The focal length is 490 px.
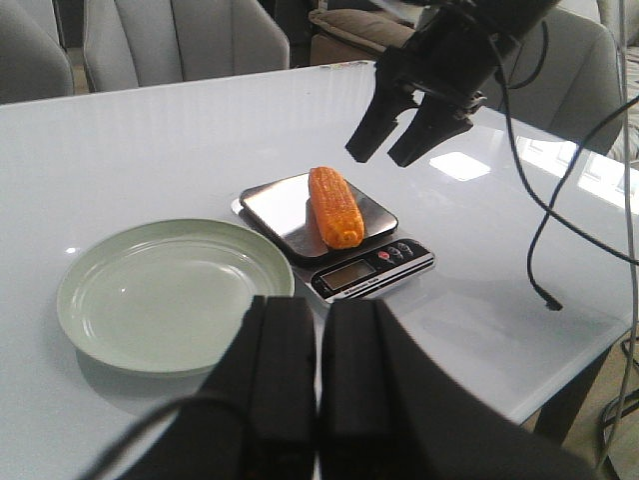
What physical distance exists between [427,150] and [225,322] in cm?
24.4

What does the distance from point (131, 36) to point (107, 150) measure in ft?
1.782

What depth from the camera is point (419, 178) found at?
70.7 centimetres

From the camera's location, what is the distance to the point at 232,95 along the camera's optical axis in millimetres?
912

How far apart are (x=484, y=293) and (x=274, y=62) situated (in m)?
0.905

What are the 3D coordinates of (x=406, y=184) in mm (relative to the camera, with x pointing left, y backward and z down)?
(-122, -690, -47)

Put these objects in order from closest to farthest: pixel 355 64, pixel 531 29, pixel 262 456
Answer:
pixel 262 456, pixel 531 29, pixel 355 64

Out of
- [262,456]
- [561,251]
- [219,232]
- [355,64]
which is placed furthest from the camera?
[355,64]

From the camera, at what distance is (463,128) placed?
44.4 cm

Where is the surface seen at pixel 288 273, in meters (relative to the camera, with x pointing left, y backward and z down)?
(0.030, -0.457, 0.052)

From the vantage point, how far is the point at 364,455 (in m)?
0.075

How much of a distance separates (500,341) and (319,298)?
0.173m

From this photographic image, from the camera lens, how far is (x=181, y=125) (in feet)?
2.571

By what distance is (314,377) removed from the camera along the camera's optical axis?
85mm

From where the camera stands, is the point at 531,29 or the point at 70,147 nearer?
the point at 531,29

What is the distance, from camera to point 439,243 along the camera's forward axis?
1.893 ft

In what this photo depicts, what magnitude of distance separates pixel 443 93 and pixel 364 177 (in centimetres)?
31.4

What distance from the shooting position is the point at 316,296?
1.465 ft

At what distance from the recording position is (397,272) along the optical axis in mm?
485

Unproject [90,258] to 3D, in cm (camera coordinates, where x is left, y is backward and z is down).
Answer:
(21.2, -45.5, 3.8)

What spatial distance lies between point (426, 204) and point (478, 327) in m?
0.218

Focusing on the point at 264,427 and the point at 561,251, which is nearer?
the point at 264,427

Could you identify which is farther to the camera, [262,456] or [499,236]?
[499,236]
